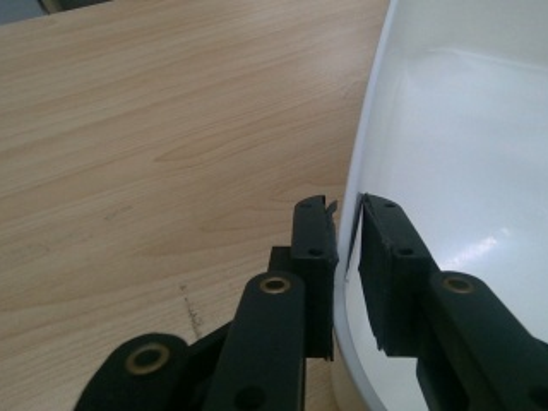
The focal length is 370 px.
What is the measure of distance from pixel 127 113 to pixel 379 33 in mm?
196

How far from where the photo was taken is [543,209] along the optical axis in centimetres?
19.5

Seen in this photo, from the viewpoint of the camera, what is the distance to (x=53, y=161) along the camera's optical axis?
0.740 feet

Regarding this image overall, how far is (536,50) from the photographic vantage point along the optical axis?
23.8 cm

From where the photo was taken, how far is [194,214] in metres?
0.20

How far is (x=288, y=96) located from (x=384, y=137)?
0.07 meters

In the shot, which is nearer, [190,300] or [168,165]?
[190,300]

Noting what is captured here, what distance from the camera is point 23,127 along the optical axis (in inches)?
9.51

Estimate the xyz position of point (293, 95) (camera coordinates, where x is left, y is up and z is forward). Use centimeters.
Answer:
(-1.4, 7.4, 25.0)

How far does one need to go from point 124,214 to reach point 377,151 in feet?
0.47

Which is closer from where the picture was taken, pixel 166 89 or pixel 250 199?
pixel 250 199

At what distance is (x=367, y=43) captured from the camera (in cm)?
27.8

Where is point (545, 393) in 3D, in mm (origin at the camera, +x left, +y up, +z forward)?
(-35, -24, 45)

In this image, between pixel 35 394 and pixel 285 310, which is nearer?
pixel 285 310

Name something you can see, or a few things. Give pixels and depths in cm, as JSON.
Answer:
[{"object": "white tub", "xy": [543, 172], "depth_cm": 20.6}]

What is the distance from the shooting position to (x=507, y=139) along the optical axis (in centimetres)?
21.9

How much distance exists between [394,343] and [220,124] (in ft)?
0.62

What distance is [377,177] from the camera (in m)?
0.20
